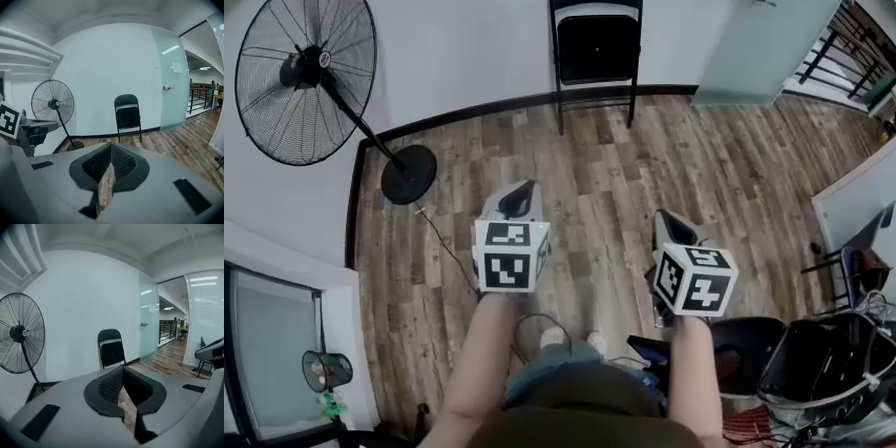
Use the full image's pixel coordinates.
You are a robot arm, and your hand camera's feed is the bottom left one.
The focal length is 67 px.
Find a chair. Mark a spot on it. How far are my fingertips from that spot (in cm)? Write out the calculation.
Where the fingertips would meet: at (125, 364), depth: about 11.0 cm
Chair: at (111, 349), depth: about 117.9 cm
Ahead = object depth - fingertip depth = 117.9 - 11.0 = 106.9 cm
Right of the fingertips: about -16.4 cm
Down from the fingertips: about 22.9 cm
Total distance = sqrt(ahead^2 + right^2 + down^2) = sqrt(106.9^2 + (-16.4)^2 + 22.9^2) = 110.5 cm
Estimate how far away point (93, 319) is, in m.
1.06
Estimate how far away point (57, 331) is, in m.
0.80
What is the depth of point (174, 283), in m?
2.70
